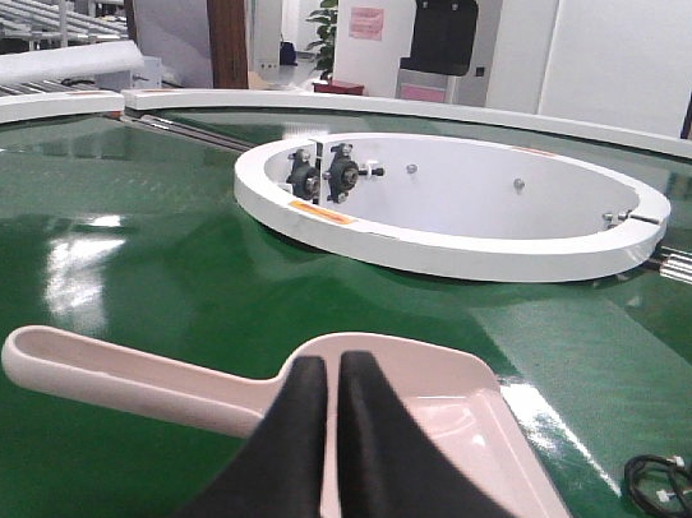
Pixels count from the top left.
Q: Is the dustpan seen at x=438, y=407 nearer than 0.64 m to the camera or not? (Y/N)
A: Y
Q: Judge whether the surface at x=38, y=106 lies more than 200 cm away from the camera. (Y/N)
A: N
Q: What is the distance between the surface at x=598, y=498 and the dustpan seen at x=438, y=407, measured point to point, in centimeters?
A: Roughly 10.5 cm in a straight line.
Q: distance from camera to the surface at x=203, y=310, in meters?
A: Looks like 0.525 m.
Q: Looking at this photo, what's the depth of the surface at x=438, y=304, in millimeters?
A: About 580 mm from the camera.
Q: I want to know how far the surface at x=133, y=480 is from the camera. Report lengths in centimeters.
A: 34.2 cm from the camera.
